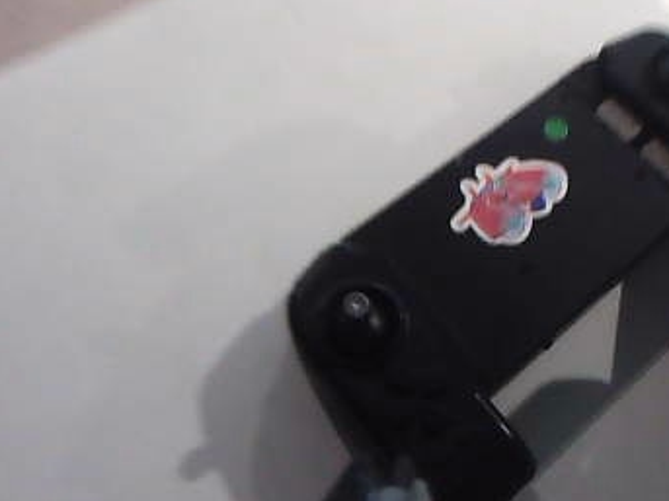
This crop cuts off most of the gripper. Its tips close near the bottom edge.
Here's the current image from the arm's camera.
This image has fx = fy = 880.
If the end effector travels 10 centimetres straight along where it's pointed, does it stop short of the remote control at column 506, row 254?
[a] No
[b] Yes
b
I need to line up with the remote control at column 506, row 254. How far sideways?
[a] 2.4 centimetres to the right
[b] 2.4 centimetres to the left
a
